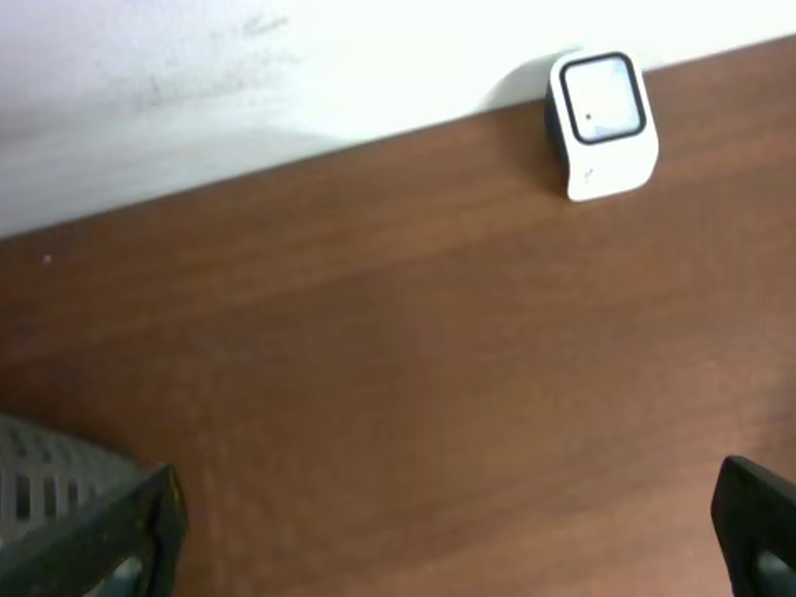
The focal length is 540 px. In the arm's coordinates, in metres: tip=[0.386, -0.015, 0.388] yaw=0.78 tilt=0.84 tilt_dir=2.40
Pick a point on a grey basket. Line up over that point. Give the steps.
Grey basket: pixel (14, 473)
Spot straight below the gripper: (474, 513)
Error right in the image ≈ -0.272 m
Error up in the image ≈ 0.016 m
Image right, in the arm's axes = (cos(yaw), sin(yaw)) = (cos(0.78), sin(0.78)) = (0.711, 0.703)
Image up, in the arm's axes = (-sin(yaw), cos(yaw)) = (-0.703, 0.711)
Move = error right × image right + error up × image up = -0.272 × (0.711, 0.703) + 0.016 × (-0.703, 0.711) = (-0.205, -0.180) m
New position = tip + move = (0.386, -0.015) + (-0.205, -0.180) = (0.181, -0.195) m
Distance to move = √((-0.205)² + (-0.180)²) = 0.273 m
Lined up before moving (within 0.02 m)? 0.273 ≥ 0.02, so no
